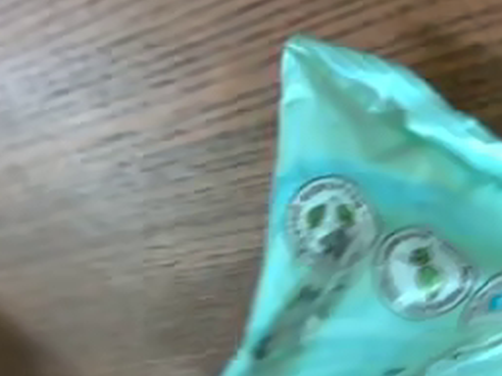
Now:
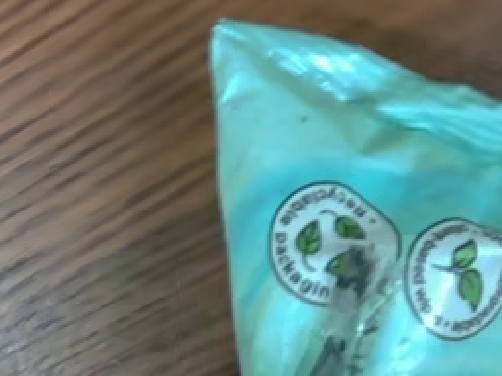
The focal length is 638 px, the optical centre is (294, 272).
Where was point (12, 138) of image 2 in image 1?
[131, 41]
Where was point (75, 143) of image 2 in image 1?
[173, 56]
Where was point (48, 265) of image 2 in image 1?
[137, 142]
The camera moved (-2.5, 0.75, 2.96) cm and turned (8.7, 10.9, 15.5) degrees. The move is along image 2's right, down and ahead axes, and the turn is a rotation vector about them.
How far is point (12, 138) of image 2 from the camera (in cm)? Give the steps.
In image 1: (131, 41)
Lens distortion: small
With the camera's turn undone = (131, 41) rotated by (-8.7, -10.9, -15.5) degrees = (-43, 201)
Shift in y = 201 - 138 = 63 px
Pixels from centre = 201 - 272 = -71 px
Depth = (focal length * move down - pixels from centre * move ahead) / shift = (638 * 0.75 - (-71) * 2.96) / 63 = (478.5 - (-210.16)) / 63 = 688.66 / 63 = 10.9 cm
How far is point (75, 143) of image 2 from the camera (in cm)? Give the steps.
In image 1: (173, 56)
Lens distortion: small
With the camera's turn undone = (173, 56) rotated by (-8.7, -10.9, -15.5) degrees = (6, 206)
Shift in x = 6 - 75 = -69 px
Pixels from centre = 6 - 294 = -288 px
Depth = (focal length * move right - pixels from centre * move ahead) / shift = (638 * (-2.5) - (-288) * 2.96) / (-69) = (-1595 - (-852.48)) / (-69) = -742.52 / (-69) = 10.8 cm
